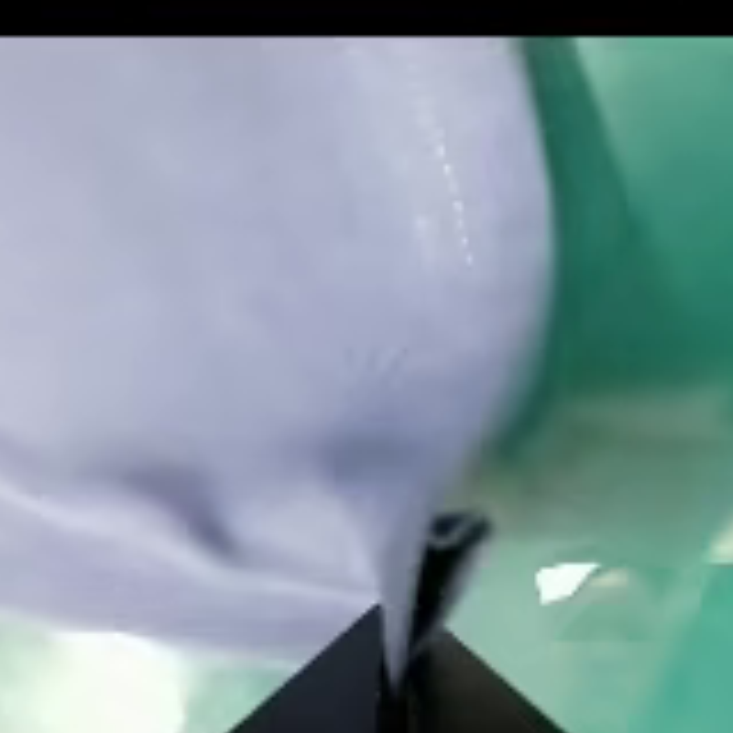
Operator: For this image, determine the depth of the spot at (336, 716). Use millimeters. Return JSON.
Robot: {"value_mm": 121}
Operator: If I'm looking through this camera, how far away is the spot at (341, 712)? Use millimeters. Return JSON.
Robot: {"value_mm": 122}
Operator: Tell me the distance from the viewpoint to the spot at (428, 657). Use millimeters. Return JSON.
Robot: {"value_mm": 140}
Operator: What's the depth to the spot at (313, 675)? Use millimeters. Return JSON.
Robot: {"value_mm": 135}
